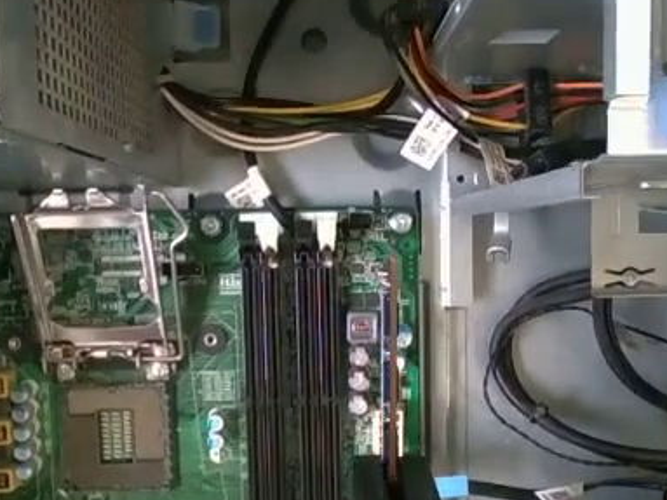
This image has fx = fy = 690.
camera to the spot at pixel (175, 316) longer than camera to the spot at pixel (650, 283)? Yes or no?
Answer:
Yes.
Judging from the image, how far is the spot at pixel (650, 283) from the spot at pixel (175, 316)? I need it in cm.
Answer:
16.7
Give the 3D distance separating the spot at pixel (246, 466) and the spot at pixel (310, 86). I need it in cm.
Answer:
14.8
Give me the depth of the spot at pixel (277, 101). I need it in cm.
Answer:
26.0
